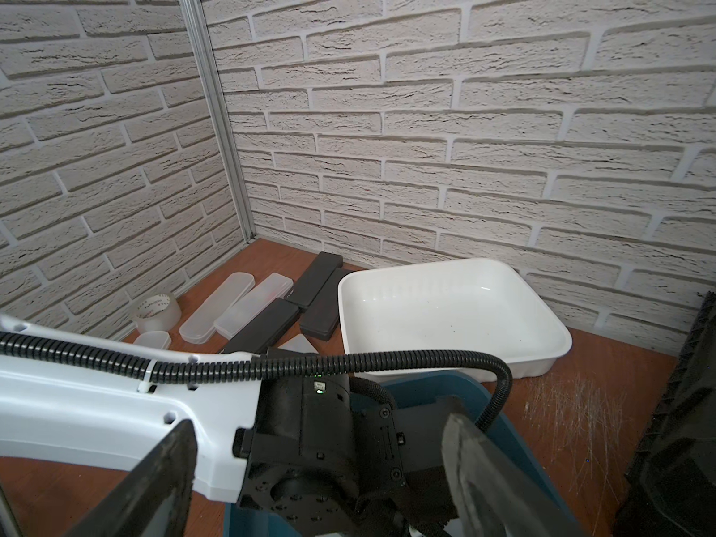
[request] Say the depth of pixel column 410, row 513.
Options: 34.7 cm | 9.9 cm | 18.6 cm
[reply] 18.6 cm
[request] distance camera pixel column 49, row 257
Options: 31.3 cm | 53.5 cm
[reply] 53.5 cm
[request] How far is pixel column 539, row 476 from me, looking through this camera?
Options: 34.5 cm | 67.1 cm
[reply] 34.5 cm
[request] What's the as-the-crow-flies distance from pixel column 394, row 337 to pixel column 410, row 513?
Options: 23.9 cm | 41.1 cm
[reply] 41.1 cm
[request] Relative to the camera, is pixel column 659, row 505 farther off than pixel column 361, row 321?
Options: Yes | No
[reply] No
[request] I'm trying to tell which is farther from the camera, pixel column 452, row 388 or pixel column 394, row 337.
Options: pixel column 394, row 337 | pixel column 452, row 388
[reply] pixel column 394, row 337
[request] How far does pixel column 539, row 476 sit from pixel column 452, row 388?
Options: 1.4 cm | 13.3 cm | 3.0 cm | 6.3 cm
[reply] 13.3 cm
